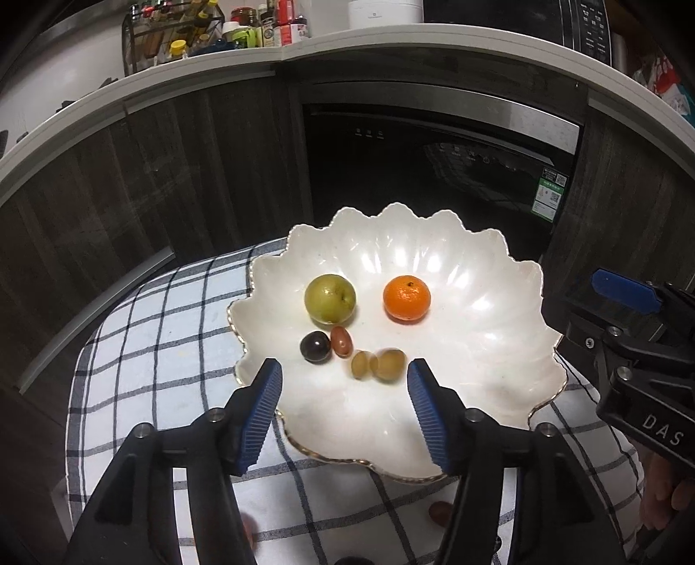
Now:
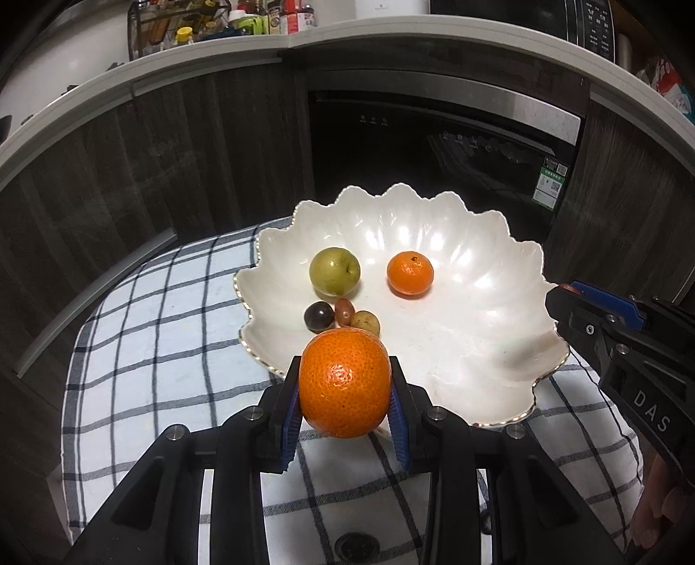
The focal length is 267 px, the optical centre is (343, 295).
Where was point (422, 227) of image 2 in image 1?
[419, 249]
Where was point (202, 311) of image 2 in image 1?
[199, 338]
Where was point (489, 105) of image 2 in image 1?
[485, 115]
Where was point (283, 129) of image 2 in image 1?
[279, 144]
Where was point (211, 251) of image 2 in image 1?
[207, 275]
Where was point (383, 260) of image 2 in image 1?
[379, 285]
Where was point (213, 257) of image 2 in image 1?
[208, 281]
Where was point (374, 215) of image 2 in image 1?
[370, 237]
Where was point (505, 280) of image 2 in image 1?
[504, 301]
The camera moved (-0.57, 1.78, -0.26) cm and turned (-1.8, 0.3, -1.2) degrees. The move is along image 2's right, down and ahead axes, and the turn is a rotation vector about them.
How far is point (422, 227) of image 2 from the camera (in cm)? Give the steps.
Same point in image 1: (419, 249)
Lens distortion: small
With the camera's turn undone = (419, 249) rotated by (1.8, -0.3, 1.2) degrees = (419, 242)
Disparity in y = 242 - 227 = 15 px
Pixels from centre = 242 - 295 = -53 px
Depth = (focal length * move down - pixels from centre * move ahead) / disparity = (267 * 1.78 - (-53) * (-0.26)) / 15 = (475.26 - 13.78) / 15 = 461.48 / 15 = 30.8 cm
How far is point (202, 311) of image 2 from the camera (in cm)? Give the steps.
Same point in image 1: (199, 338)
Lens distortion: too large to triangulate
Depth ≈ 26.6 cm
